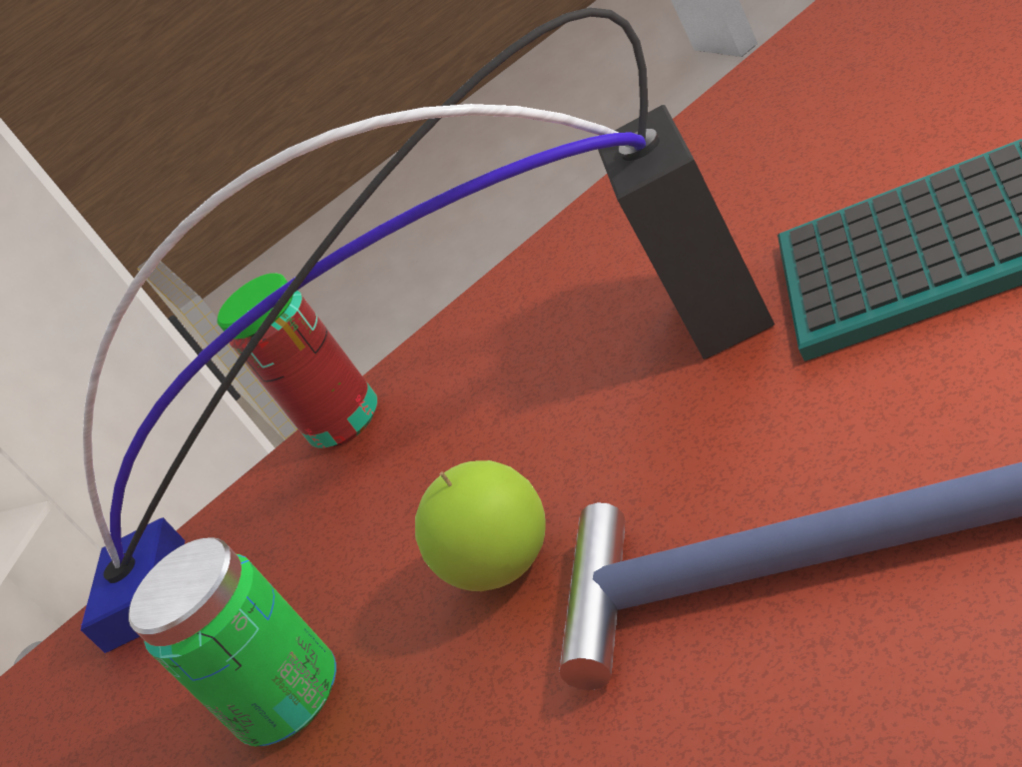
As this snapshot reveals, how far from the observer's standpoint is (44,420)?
5.738 feet

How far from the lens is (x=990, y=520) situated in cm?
60.4

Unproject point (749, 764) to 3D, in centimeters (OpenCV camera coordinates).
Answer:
(10.9, 17.5, 58.1)

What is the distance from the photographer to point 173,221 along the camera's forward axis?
3719 mm

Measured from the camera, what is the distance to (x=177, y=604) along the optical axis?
69.9 centimetres

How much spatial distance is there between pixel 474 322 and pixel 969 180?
0.388m

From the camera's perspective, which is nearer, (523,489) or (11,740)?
(523,489)

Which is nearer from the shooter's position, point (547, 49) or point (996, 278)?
point (996, 278)

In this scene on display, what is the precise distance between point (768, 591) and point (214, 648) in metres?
0.303

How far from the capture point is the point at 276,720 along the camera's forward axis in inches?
28.85

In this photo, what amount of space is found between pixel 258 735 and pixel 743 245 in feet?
1.523

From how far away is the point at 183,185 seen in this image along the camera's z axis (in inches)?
145.54

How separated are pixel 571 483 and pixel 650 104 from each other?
2.665 metres

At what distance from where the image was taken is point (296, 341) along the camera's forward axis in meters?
0.912

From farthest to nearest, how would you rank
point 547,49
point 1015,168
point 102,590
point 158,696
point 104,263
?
point 547,49 > point 104,263 > point 102,590 > point 158,696 > point 1015,168

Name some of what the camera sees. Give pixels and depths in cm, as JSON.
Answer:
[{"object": "jar", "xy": [233, 641], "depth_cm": 70.2}]

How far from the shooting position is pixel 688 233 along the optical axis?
0.768 meters

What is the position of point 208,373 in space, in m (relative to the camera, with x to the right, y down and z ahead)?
(-0.379, -0.013, 1.585)
